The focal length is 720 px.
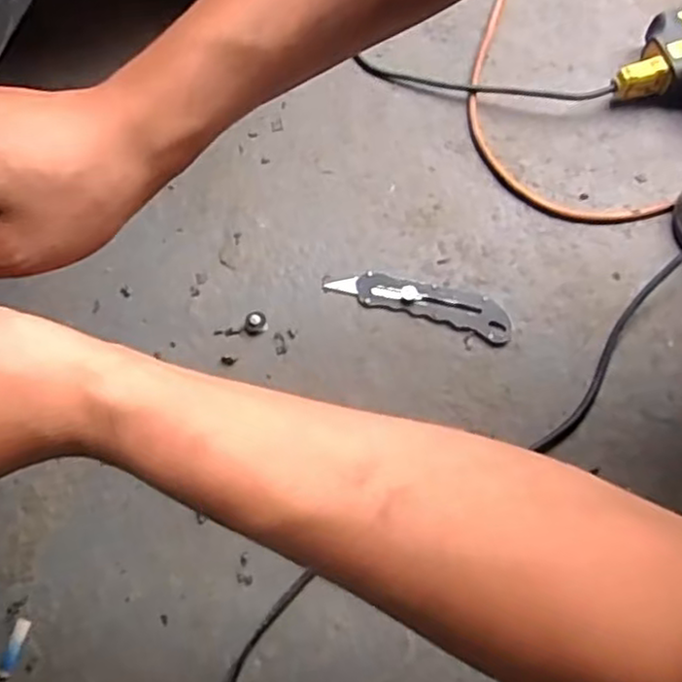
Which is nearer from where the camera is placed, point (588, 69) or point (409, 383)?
point (409, 383)

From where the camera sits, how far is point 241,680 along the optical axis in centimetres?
51.3

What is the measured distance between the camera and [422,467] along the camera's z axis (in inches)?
10.28

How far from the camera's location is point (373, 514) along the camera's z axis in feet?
0.807

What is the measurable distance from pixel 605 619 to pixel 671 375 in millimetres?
404

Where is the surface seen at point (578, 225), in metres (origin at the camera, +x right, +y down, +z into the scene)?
(0.214, -0.104, 0.639)

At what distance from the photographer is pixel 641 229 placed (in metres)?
0.636

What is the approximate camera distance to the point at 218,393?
0.851 feet

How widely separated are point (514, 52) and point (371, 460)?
59.5cm

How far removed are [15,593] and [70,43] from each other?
0.477 metres

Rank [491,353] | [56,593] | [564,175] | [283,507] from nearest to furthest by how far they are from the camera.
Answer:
[283,507]
[56,593]
[491,353]
[564,175]

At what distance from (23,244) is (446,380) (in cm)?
39.3

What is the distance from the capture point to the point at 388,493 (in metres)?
0.252

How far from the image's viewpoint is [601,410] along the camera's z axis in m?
0.575

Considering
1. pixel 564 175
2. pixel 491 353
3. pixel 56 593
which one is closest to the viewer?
pixel 56 593

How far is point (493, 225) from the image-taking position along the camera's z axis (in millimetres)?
643

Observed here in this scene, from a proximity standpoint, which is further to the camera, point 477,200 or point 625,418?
point 477,200

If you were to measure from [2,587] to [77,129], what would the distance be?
407mm

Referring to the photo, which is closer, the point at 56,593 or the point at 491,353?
the point at 56,593

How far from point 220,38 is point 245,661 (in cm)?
42.2

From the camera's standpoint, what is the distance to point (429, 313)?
60.9 cm

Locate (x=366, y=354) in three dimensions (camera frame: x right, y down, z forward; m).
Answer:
(0.022, 0.010, 0.603)

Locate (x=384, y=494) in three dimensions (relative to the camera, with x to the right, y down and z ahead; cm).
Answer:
(1.5, 5.3, 25.1)
